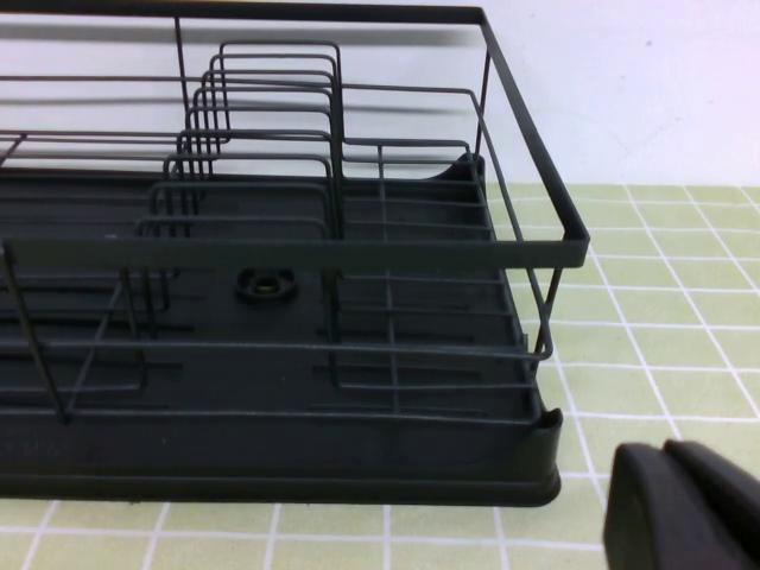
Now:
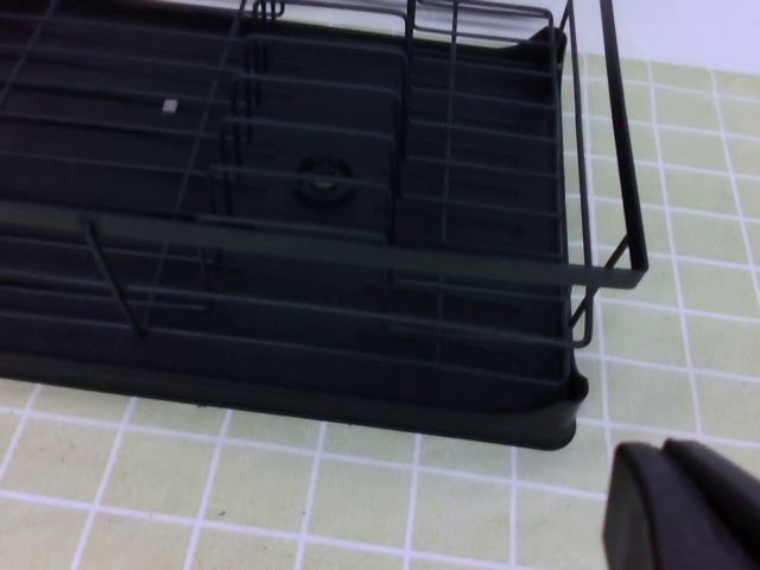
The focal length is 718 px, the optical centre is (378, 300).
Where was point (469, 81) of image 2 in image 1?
[401, 205]
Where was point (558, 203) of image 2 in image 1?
[502, 286]
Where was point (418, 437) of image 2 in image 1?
[387, 508]
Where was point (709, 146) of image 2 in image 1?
[636, 238]
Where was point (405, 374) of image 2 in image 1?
[364, 441]
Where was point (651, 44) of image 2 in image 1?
[563, 168]
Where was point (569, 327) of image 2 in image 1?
[531, 371]
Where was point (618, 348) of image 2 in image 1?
[589, 404]
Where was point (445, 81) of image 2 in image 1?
[379, 207]
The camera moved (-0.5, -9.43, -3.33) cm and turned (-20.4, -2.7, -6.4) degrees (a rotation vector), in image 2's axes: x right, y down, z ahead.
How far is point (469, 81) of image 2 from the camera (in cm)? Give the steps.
Match in image 1: (401, 205)
Lens distortion: small
Without the rotation = (401, 205) rotated by (20.4, 2.7, 6.4) degrees = (467, -75)
Shift in y = -75 - 81 = -156 px
Pixels from centre = -75 - 300 = -375 px
Depth = (focal length * move down - pixels from centre * move ahead) / shift = (718 * (-9.43) - (-375) * (-3.33)) / (-156) = (-6770.74 - 1248.75) / (-156) = -8019.49 / (-156) = 51.4 cm
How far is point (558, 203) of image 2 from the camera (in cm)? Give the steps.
Match in image 1: (502, 286)
Lens distortion: small
Without the rotation = (502, 286) rotated by (20.4, 2.7, 6.4) degrees = (564, 34)
Shift in y = 34 - 203 = -169 px
Pixels from centre = 34 - 300 = -266 px
Depth = (focal length * move down - pixels from centre * move ahead) / shift = (718 * (-9.43) - (-266) * (-3.33)) / (-169) = (-6770.74 - 885.78) / (-169) = -7656.52 / (-169) = 45.3 cm
